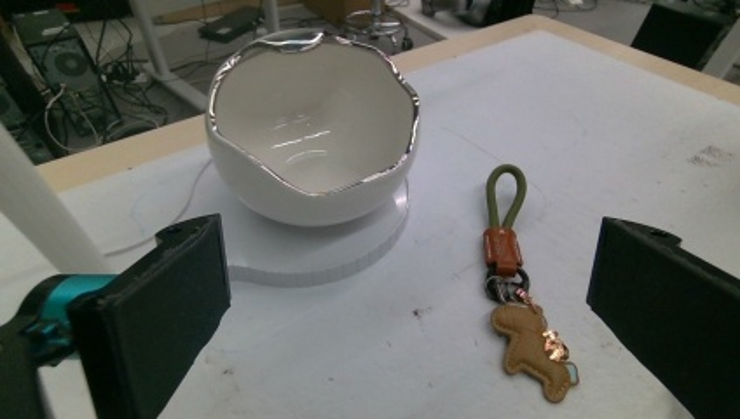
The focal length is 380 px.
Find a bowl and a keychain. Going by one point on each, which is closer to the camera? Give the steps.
Bowl: at (311, 117), depth ≈ 29.2 cm
Keychain: at (534, 357), depth ≈ 21.4 cm
Comparison: 21.4 < 29.2
Answer: keychain
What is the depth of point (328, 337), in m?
0.22
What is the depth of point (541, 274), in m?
0.26
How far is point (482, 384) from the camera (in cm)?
20.8
